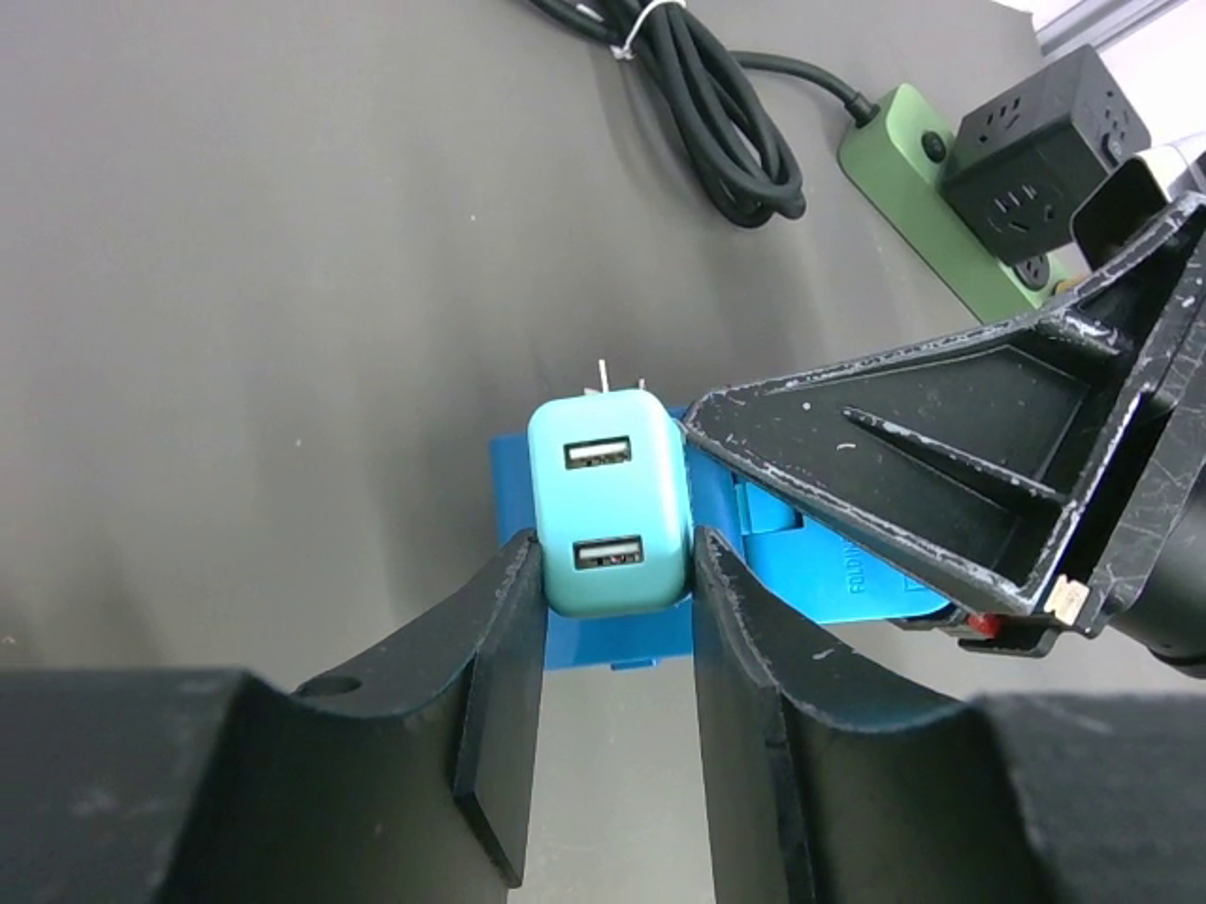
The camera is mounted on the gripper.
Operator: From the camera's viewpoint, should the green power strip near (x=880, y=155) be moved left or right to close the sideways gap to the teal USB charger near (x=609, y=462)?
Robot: left
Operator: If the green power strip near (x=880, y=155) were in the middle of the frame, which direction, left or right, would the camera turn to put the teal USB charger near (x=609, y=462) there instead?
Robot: left
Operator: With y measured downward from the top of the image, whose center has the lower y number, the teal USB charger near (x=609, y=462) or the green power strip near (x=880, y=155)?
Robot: the green power strip
